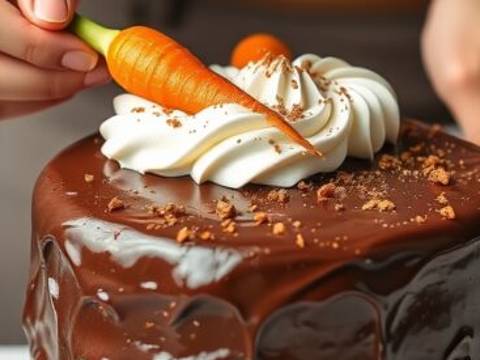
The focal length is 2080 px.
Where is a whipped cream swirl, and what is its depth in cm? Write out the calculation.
Position in the image: (249, 135)
Edge pixels: (105, 148), (398, 106)
Apparent size = sqrt((398 - 105)^2 + (148 - 106)^2) = 296 px
Physical size: about 11.3 cm
Distance from the camera = focal length * physical size / apparent size = 2080 * 11.3 / 296 = 79.4 cm
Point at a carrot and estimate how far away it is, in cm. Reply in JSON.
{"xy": [161, 68], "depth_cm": 79.3}
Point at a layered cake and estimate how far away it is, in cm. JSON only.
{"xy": [275, 320], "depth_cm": 73.3}
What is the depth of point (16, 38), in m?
0.787
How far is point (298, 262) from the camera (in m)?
0.729
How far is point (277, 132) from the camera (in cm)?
78.2
